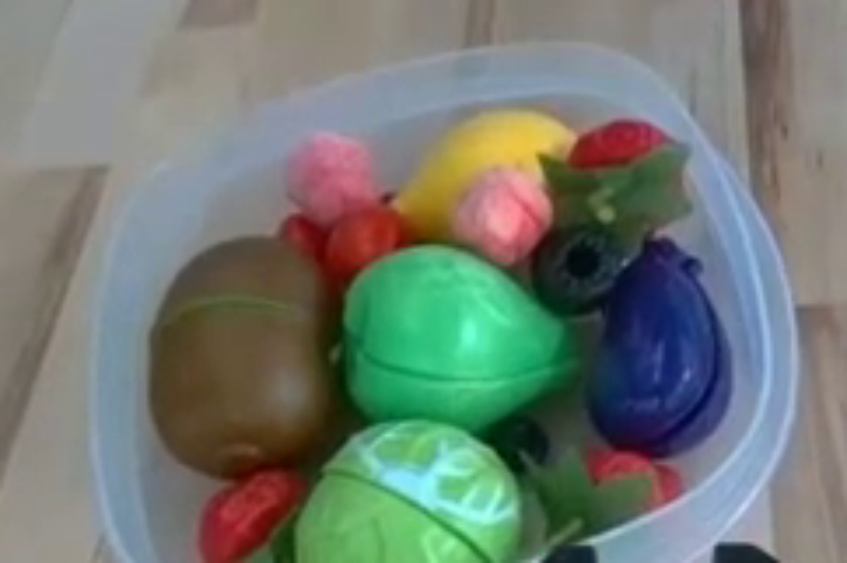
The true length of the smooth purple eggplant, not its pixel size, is 5.5 cm.
